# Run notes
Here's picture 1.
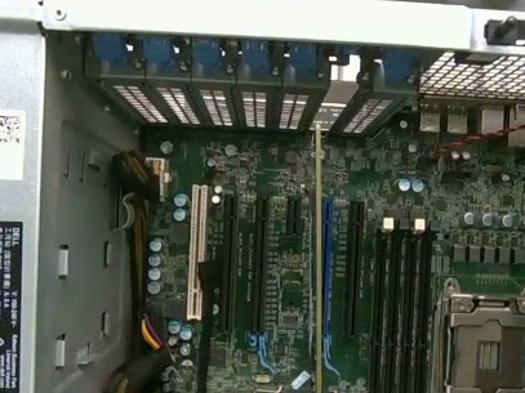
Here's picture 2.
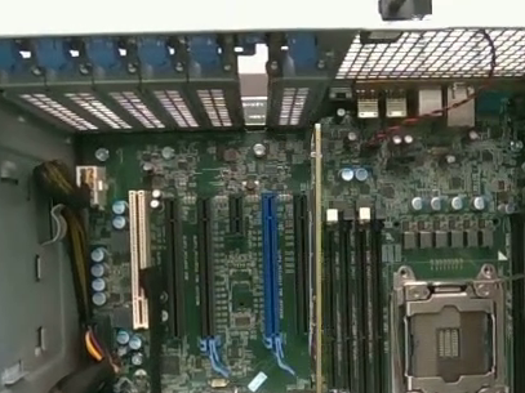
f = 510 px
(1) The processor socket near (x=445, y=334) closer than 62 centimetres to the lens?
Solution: Yep
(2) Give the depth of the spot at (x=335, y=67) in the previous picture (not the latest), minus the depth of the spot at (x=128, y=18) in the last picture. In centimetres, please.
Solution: 4.8
